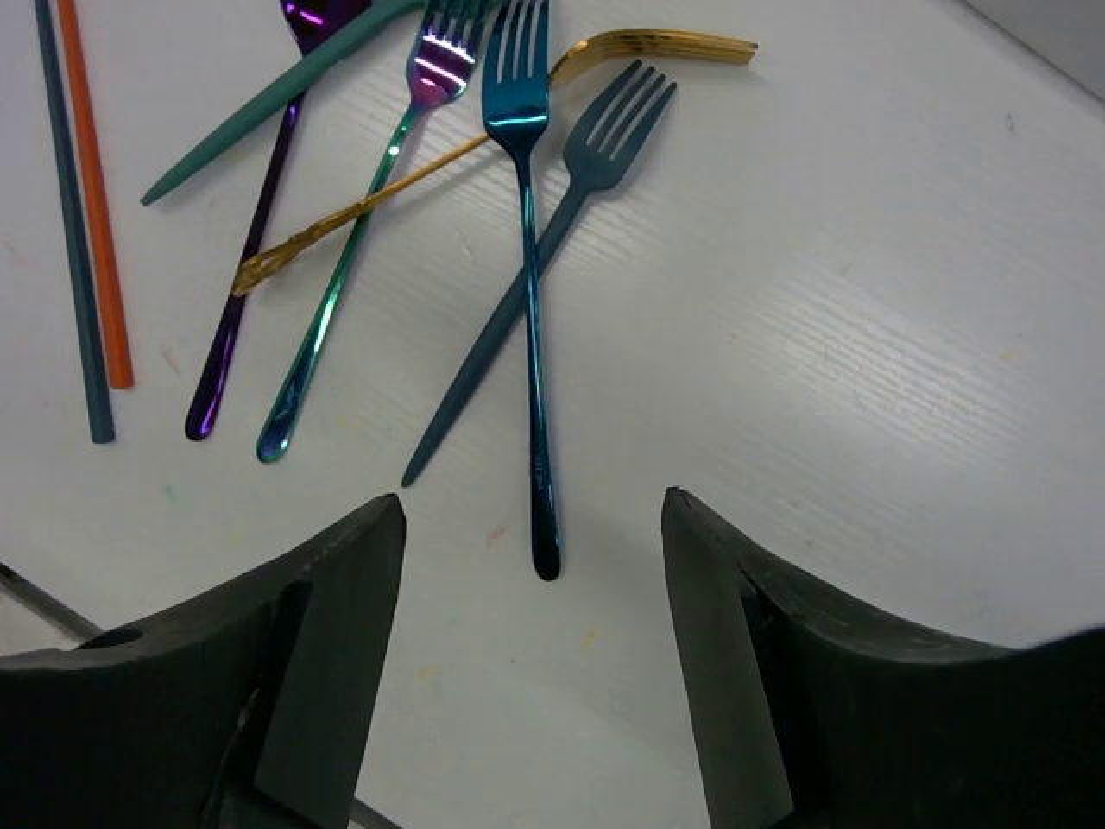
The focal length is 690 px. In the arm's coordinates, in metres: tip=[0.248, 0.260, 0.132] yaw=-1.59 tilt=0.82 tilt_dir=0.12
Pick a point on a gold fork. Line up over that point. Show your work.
Gold fork: pixel (589, 52)
Where the gripper would land: (586, 450)
Error right in the image ≈ 0.003 m
Error up in the image ≈ 0.140 m
Image right, in the arm's axes = (cos(yaw), sin(yaw)) = (cos(-1.59), sin(-1.59)) = (-0.019, -1.000)
Image up, in the arm's axes = (-sin(yaw), cos(yaw)) = (1.000, -0.019)
Move = error right × image right + error up × image up = 0.003 × (-0.019, -1.000) + 0.140 × (1.000, -0.019) = (0.140, -0.006) m
New position = tip + move = (0.248, 0.260) + (0.140, -0.006) = (0.388, 0.254) m
Length of the move = √(0.140² + (-0.006)²) = 0.140 m
Lined up before moving (within 0.02 m)? 0.140 ≥ 0.02, so no
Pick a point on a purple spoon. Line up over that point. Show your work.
Purple spoon: pixel (313, 30)
Where the gripper would land: (586, 450)
Error right in the image ≈ -0.097 m
Error up in the image ≈ 0.153 m
Image right, in the arm's axes = (cos(yaw), sin(yaw)) = (cos(-1.59), sin(-1.59)) = (-0.019, -1.000)
Image up, in the arm's axes = (-sin(yaw), cos(yaw)) = (1.000, -0.019)
Move = error right × image right + error up × image up = -0.097 × (-0.019, -1.000) + 0.153 × (1.000, -0.019) = (0.155, 0.094) m
New position = tip + move = (0.248, 0.260) + (0.155, 0.094) = (0.403, 0.354) m
Length of the move = √(0.155² + 0.094²) = 0.181 m
Lined up before moving (within 0.02 m)? 0.181 ≥ 0.02, so no
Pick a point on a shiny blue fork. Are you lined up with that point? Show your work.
Shiny blue fork: pixel (515, 69)
Where the gripper would land: (586, 450)
Error right in the image ≈ -0.022 m
Error up in the image ≈ 0.132 m
Image right, in the arm's axes = (cos(yaw), sin(yaw)) = (cos(-1.59), sin(-1.59)) = (-0.019, -1.000)
Image up, in the arm's axes = (-sin(yaw), cos(yaw)) = (1.000, -0.019)
Move = error right × image right + error up × image up = -0.022 × (-0.019, -1.000) + 0.132 × (1.000, -0.019) = (0.132, 0.019) m
New position = tip + move = (0.248, 0.260) + (0.132, 0.019) = (0.380, 0.279) m
Length of the move = √(0.132² + 0.019²) = 0.133 m
Lined up (within 0.02 m)? 0.133 ≥ 0.02, so no
